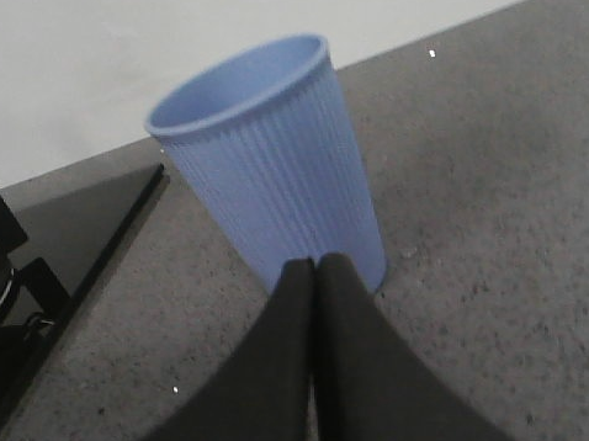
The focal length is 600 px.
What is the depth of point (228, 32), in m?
0.566
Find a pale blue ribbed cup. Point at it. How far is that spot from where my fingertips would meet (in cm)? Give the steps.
Where the fingertips would meet: pixel (325, 301), depth ≈ 11.7 cm
Pale blue ribbed cup: pixel (256, 131), depth ≈ 21.8 cm
Ahead = object depth − fingertip depth = 21.8 − 11.7 = 10.1 cm
Right of the fingertips ≈ -2.4 cm
Down from the fingertips ≈ -3.4 cm
Distance = √(ahead² + right² + down²) = √(10.1² + (-2.4)² + (-3.4)²) = 10.9 cm
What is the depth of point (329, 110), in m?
0.236
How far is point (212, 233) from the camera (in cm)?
37.9
